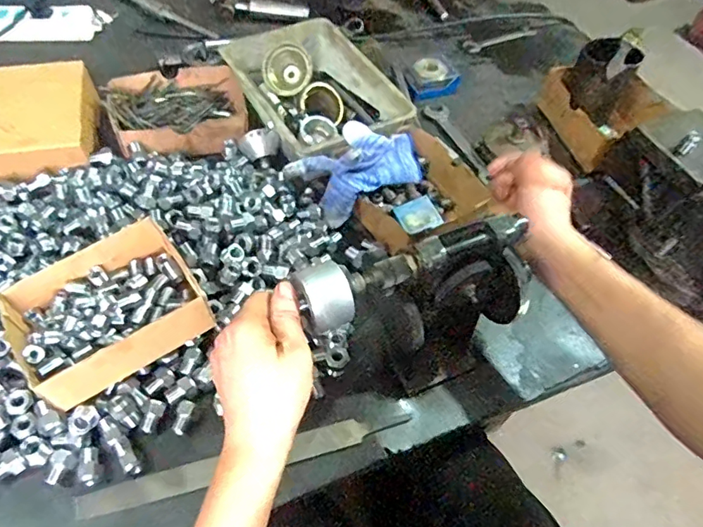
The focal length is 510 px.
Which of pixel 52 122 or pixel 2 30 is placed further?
pixel 2 30

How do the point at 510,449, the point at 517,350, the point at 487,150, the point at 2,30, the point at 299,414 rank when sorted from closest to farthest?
the point at 299,414, the point at 517,350, the point at 487,150, the point at 2,30, the point at 510,449

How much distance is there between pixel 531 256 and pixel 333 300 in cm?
21.8

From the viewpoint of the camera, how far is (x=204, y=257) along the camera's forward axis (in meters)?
0.532

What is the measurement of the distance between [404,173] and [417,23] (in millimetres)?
428

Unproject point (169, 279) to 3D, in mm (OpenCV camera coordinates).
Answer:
(-172, 15, 469)

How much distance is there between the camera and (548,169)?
1.607ft

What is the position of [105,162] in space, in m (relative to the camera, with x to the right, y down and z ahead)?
(-0.307, -0.126, 0.629)

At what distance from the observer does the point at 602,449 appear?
1.106 m

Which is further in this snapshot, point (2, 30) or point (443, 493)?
point (2, 30)

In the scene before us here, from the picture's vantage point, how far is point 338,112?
0.709 m

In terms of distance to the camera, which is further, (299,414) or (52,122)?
(52,122)

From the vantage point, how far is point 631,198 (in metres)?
0.646

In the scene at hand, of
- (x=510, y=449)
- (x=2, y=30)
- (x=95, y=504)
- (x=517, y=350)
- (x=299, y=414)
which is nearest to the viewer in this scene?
(x=299, y=414)

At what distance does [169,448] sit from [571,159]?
64.3cm

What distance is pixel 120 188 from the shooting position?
59.3 cm

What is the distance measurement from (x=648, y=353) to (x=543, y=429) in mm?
803

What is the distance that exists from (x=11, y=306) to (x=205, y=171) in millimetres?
273

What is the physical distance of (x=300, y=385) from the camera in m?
0.310

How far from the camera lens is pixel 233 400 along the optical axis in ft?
1.022

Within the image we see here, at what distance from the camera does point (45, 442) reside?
0.408 m

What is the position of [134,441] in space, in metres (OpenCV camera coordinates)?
(-0.194, 0.158, 0.426)

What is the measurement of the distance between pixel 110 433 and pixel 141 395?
4.3 cm
